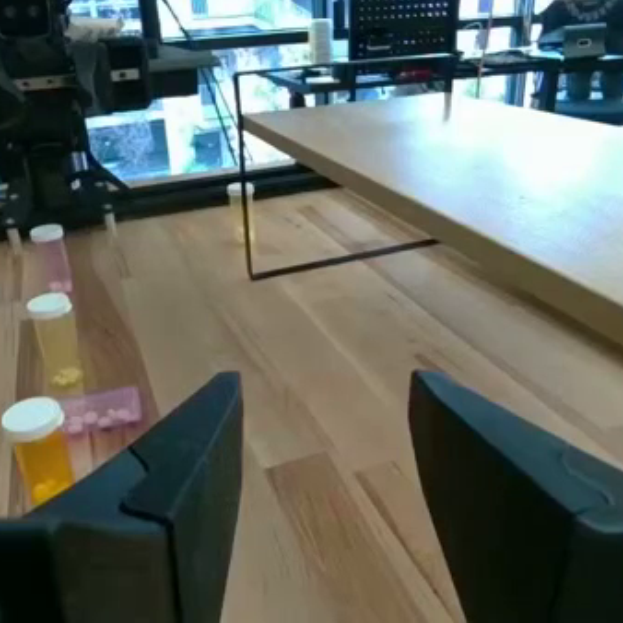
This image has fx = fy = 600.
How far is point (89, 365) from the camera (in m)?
0.429
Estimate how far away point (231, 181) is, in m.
0.782
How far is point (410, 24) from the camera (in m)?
2.318
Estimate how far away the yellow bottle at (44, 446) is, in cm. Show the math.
Real size ≈ 2.4 cm
Endpoints: (14, 458), (64, 439)
Size in the image = √((64 - 14)² + (458 - 439)²) = 53 px
Depth = focal length × real size / size in the image = 600 × 2.4 / 53 = 27.2 cm
